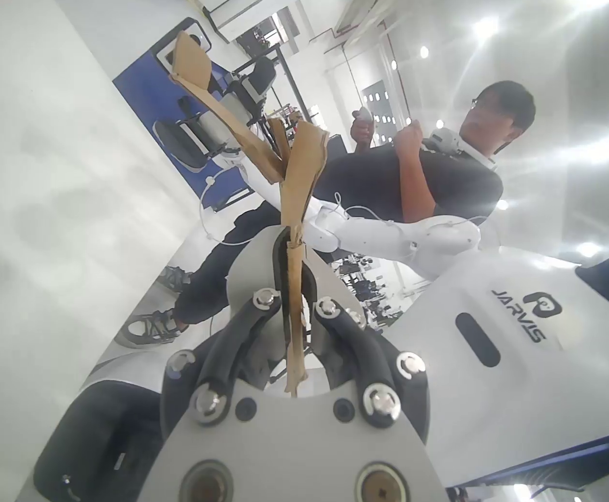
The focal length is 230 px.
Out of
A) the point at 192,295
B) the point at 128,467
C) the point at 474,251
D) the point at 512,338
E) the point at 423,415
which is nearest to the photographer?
the point at 423,415

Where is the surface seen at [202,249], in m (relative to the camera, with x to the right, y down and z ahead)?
(-0.766, -0.013, 1.699)

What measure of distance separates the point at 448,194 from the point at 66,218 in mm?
838

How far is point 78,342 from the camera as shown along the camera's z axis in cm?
25.5

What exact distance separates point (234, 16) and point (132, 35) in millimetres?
3994

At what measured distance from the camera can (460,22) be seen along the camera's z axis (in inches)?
165.91

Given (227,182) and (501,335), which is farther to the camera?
(227,182)

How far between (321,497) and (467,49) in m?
6.84

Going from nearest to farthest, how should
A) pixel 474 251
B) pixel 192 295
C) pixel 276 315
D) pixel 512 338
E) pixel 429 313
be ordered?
pixel 276 315 < pixel 512 338 < pixel 429 313 < pixel 474 251 < pixel 192 295

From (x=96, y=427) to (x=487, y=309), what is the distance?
860 millimetres

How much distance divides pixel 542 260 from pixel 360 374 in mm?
400

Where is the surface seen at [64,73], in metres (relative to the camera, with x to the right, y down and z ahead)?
(-0.443, -0.330, 0.363)

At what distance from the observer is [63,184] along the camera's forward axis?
0.31 metres

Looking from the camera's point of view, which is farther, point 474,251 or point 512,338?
point 474,251

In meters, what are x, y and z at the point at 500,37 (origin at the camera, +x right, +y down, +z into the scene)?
(3.525, -3.832, 3.743)

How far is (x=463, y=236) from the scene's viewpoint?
0.45 m

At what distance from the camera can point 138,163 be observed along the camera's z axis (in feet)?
1.54

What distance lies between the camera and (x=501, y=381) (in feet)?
0.76

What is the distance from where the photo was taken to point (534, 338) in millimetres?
225

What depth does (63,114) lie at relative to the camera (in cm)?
34.1

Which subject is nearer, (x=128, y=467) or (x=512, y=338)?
(x=512, y=338)

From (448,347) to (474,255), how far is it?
17.2cm

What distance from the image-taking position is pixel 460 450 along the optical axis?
237mm
